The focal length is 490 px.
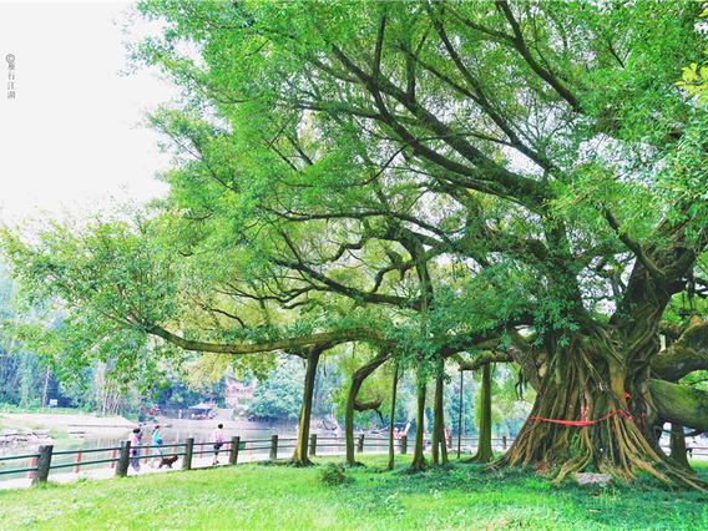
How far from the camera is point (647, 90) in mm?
4467

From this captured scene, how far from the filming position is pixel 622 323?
329 inches

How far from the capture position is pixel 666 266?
7588 mm

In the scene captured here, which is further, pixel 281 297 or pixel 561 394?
pixel 281 297

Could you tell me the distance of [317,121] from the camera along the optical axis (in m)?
8.20

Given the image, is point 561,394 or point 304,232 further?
point 304,232

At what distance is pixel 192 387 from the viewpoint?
16723 millimetres

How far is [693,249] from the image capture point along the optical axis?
646cm

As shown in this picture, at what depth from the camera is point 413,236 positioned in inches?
383

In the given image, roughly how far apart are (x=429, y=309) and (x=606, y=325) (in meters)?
3.00

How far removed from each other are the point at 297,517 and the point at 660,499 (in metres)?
4.15

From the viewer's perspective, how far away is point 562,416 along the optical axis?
8.12 meters

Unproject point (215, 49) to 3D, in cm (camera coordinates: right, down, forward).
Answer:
(-141, -220, 505)

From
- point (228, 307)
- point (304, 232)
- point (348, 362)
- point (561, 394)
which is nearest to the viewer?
point (561, 394)

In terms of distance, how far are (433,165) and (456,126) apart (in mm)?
774

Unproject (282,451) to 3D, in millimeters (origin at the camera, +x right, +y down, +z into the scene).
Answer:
(-3342, 8708, 23078)

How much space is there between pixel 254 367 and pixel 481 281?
6.91 metres

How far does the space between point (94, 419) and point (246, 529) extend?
35.8m

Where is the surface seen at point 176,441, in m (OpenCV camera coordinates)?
(-8.79, 8.74, 24.59)

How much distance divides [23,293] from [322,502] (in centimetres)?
481

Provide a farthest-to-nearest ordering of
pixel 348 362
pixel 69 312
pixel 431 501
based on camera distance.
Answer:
pixel 348 362 > pixel 69 312 > pixel 431 501

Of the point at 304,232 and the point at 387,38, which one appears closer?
the point at 387,38

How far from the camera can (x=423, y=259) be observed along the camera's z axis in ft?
31.9
